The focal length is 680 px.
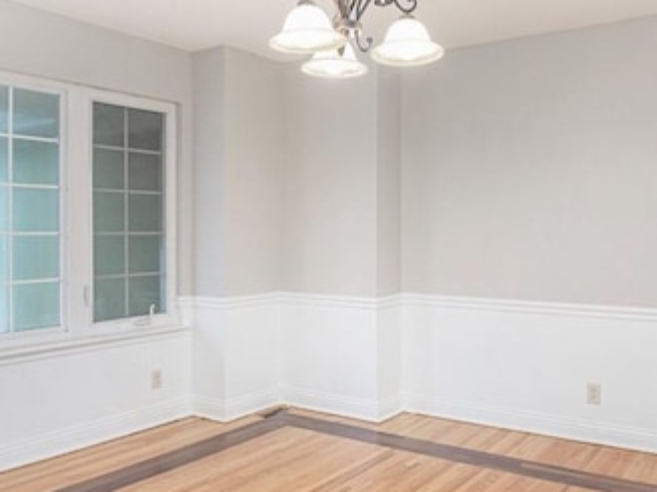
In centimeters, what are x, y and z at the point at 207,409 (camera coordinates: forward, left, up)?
(500, 86, -117)

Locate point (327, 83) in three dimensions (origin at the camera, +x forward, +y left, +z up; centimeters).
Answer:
(509, 0, 124)

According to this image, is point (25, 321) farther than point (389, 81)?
No

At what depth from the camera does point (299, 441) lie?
14.5 feet

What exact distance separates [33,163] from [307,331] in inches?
89.3

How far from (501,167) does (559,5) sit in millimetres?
1171

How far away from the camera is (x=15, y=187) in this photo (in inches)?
161

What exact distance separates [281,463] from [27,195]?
2.20 meters

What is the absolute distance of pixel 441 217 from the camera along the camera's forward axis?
4914mm

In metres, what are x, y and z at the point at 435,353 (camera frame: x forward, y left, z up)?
(4.97, -0.79, -0.78)

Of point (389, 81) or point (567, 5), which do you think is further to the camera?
point (389, 81)

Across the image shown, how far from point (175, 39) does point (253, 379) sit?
2.52m

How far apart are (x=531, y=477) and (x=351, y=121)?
2697 mm

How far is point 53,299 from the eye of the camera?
4.32 metres

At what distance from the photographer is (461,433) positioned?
4.53 m

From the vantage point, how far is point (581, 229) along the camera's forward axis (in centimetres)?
433

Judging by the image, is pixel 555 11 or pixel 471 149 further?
pixel 471 149

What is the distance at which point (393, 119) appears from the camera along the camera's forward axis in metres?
5.01

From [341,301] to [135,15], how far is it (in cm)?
241

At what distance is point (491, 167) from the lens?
4.66 m

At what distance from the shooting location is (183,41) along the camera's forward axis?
15.6ft
